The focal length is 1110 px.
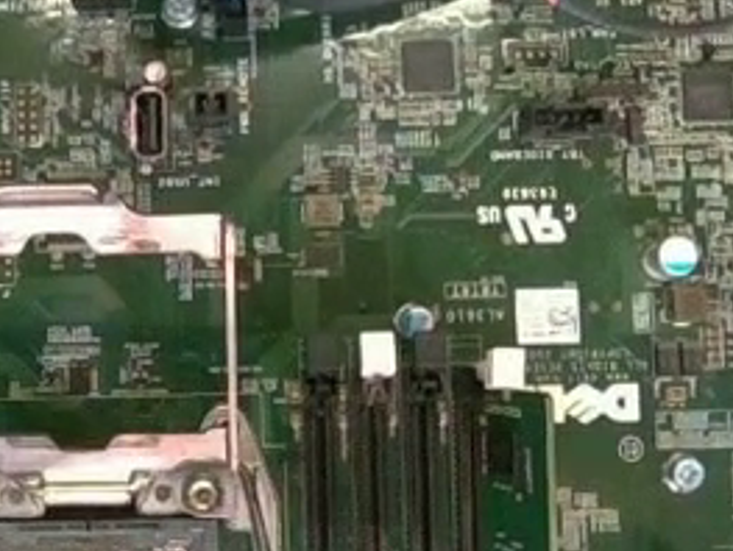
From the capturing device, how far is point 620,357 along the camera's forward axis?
9.29 inches

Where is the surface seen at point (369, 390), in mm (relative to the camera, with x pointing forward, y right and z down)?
(223, 0, 23)

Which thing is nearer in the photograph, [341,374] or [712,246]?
[341,374]

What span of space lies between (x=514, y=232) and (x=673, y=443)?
0.176 feet

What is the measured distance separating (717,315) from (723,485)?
35 millimetres

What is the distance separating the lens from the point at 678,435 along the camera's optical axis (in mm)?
236

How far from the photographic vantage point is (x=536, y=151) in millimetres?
237

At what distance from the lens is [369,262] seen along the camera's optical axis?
23.1 centimetres

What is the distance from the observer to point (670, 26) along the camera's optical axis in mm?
233

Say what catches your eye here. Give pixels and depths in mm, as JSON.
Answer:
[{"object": "cpu cover", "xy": [118, 232], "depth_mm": 217}]

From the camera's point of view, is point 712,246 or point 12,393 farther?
point 712,246

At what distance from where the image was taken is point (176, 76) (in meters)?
0.228

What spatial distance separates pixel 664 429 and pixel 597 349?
0.021 metres

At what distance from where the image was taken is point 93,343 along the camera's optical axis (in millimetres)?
222

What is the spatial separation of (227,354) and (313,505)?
0.035 meters

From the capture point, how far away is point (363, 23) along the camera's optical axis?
0.234m

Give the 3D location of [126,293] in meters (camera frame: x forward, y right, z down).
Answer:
(0.224, -0.049, 0.004)
